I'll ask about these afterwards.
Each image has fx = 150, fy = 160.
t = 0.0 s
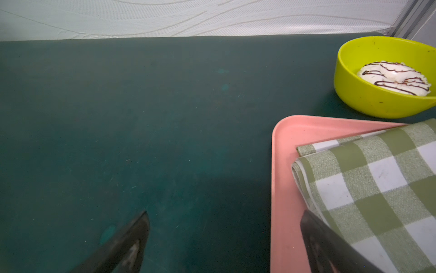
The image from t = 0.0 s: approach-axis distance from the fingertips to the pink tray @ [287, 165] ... 6.9 cm
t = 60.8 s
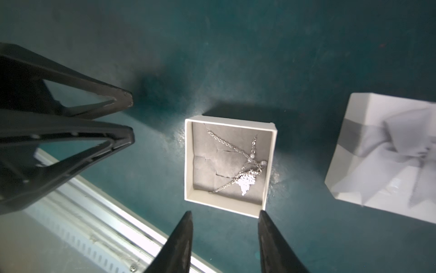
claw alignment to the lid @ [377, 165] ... right 10.4 cm and up 2.4 cm
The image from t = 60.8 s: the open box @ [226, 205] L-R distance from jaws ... right 0.3 cm
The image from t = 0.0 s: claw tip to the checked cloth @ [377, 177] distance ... 15.3 cm
